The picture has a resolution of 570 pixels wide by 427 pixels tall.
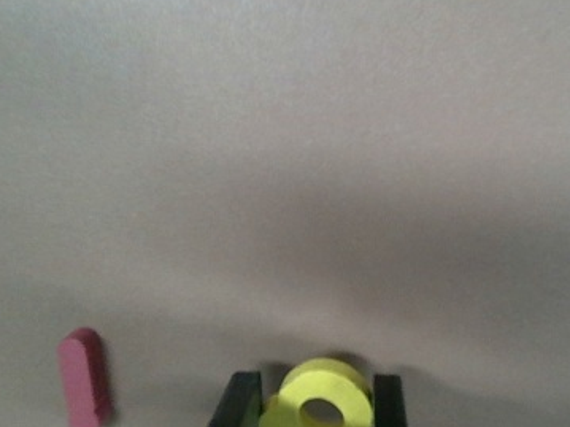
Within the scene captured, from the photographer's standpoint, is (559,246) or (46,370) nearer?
(559,246)

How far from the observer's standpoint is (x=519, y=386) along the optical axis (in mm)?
164

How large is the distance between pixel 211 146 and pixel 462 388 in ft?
0.309

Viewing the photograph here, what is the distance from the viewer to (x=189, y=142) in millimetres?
163

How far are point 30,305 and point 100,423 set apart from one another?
3.8 cm

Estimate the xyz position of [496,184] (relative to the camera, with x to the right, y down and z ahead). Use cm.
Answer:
(5.5, -0.7, 15.4)

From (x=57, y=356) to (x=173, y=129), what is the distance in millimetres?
72

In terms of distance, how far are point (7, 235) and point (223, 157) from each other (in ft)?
0.208

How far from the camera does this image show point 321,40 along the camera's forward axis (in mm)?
153

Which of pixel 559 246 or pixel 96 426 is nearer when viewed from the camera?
pixel 559 246

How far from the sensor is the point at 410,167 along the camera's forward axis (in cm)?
15.7

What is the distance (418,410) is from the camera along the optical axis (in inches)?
6.68

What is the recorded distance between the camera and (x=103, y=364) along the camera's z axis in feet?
0.588

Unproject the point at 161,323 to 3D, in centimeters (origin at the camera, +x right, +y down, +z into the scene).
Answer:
(-3.3, 3.0, 17.5)

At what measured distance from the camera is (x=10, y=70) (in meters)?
0.166

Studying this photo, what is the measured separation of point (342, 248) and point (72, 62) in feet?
0.278

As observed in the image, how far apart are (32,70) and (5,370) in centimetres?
8.4

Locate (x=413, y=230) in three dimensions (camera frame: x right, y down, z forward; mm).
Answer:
(34, 5, 160)

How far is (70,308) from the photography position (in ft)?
0.583

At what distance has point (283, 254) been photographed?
16.6cm

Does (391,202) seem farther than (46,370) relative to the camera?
No
